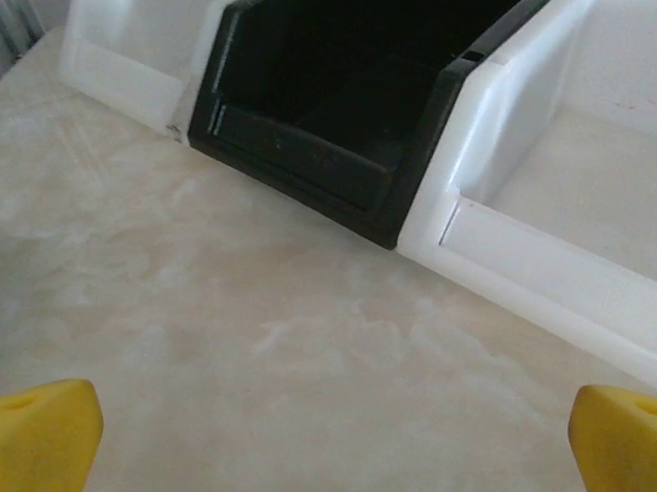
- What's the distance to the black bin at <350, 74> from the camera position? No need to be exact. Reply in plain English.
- The black bin at <350, 74> lies at roughly 0.30 m from the camera.
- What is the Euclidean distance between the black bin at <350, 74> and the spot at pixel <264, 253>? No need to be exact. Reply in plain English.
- The estimated distance from the spot at pixel <264, 253> to the black bin at <350, 74> is 0.14 m.
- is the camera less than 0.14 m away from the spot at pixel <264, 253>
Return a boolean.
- false
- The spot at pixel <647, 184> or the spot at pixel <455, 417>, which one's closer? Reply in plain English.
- Of the spot at pixel <455, 417> and the spot at pixel <647, 184>, nearest the camera position is the spot at pixel <455, 417>.
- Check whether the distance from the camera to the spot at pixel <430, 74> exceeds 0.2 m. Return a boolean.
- true
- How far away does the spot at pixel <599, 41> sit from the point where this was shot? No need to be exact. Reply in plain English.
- The camera depth at the spot at pixel <599, 41> is 0.24 m.
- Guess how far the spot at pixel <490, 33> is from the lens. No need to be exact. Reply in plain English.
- In this image, the depth of the spot at pixel <490, 33> is roughly 0.18 m.
